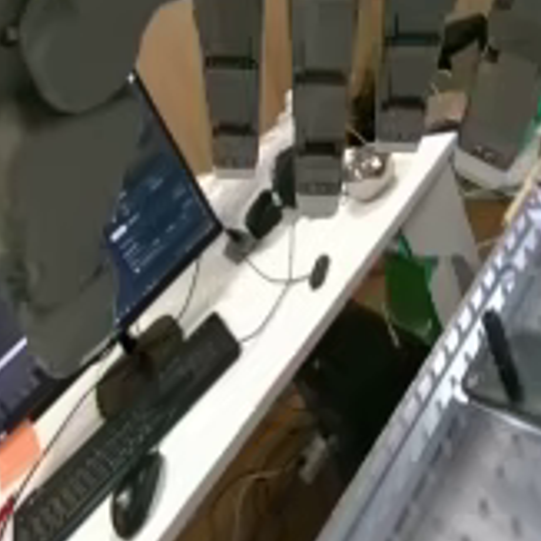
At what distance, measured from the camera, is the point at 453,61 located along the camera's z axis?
7.700 feet

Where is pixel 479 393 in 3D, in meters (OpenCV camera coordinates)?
(0.181, 0.080, 0.387)

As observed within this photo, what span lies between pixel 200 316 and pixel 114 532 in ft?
1.270

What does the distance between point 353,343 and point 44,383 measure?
2.203 ft

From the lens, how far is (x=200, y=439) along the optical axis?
2.339 feet

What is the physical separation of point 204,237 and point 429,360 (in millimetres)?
635

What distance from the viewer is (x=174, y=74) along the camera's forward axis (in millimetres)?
2490

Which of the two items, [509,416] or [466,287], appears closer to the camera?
[509,416]

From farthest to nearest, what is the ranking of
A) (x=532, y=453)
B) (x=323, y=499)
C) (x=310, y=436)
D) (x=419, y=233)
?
(x=310, y=436) → (x=323, y=499) → (x=419, y=233) → (x=532, y=453)

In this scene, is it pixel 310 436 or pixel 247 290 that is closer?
pixel 247 290

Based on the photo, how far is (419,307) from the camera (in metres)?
1.390

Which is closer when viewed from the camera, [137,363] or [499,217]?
[137,363]

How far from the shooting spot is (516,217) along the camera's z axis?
0.522 meters

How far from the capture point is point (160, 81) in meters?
2.457

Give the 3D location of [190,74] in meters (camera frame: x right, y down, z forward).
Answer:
(-0.442, -0.825, 2.533)

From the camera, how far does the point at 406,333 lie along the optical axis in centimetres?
102.2

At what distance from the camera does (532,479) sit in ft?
1.067

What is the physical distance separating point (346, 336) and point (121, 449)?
0.571m

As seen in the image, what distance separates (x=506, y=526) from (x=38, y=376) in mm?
855

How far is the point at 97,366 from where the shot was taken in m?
1.132

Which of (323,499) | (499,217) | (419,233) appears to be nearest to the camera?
(419,233)

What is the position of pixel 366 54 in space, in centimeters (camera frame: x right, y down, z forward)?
(73.1, -123.4, 336.5)

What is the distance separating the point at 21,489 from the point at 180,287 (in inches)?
18.15
